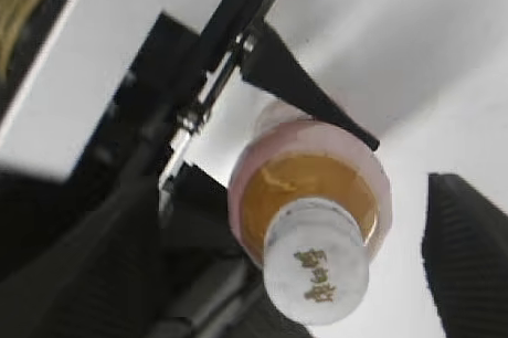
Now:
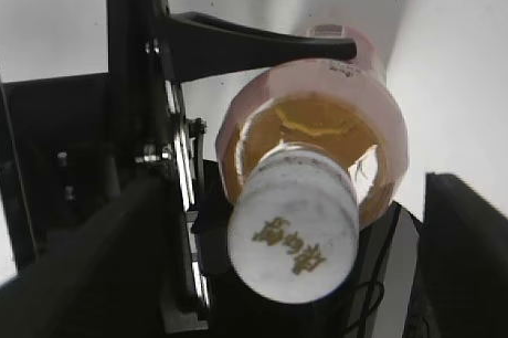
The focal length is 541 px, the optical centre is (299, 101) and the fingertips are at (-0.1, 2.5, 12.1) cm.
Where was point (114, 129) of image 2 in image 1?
[178, 84]
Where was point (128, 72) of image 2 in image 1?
[212, 49]
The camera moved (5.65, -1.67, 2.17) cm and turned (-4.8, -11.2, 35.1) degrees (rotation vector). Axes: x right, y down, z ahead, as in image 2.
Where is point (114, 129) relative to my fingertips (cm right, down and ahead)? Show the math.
Same point in image 1: (178, 84)
Lens distortion: small
Without the rotation = (178, 84) rotated by (4.8, 11.2, -35.1) degrees = (278, 82)
Disparity in x = 278 - 114 = 164 px
Pixels from centre = 278 - 299 = -21 px
Depth = (focal length * move right - pixels from centre * move ahead) / disparity = (541 * 5.65 - (-21) * 2.17) / 164 = (3056.65 - (-45.57)) / 164 = 3102.22 / 164 = 18.9 cm
Right of the camera = (x - centre x) * depth / focal length = (114 - 299) * 18.9 / 541 = -6.5 cm
Down from the camera = (y - centre y) * depth / focal length = (129 - 101) * 18.9 / 541 = 1.0 cm
From the fingertips = (right, down, depth) - fingertips = (-6.5, 1.0, 18.9) - (-0.1, 2.5, 12.1) = (-6.4, -1.5, 6.8) cm
Is that point where the fingertips would close? no
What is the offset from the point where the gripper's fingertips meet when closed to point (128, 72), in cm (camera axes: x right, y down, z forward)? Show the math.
Same point in image 1: (212, 49)
Lens distortion: small
Without the rotation = (212, 49) rotated by (4.8, 11.2, -35.1) degrees = (285, 35)
Disparity in x = 285 - 128 = 157 px
Pixels from centre = 285 - 299 = -14 px
Depth = (focal length * move right - pixels from centre * move ahead) / disparity = (541 * 5.65 - (-14) * 2.17) / 157 = (3056.65 - (-30.38)) / 157 = 3087.03 / 157 = 19.7 cm
Right of the camera = (x - centre x) * depth / focal length = (128 - 299) * 19.7 / 541 = -6.2 cm
Down from the camera = (y - centre y) * depth / focal length = (72 - 101) * 19.7 / 541 = -1.1 cm
From the fingertips = (right, down, depth) - fingertips = (-6.2, -1.1, 19.7) - (-0.1, 2.5, 12.1) = (-6.1, -3.6, 7.6) cm
Is that point where the fingertips would close? no
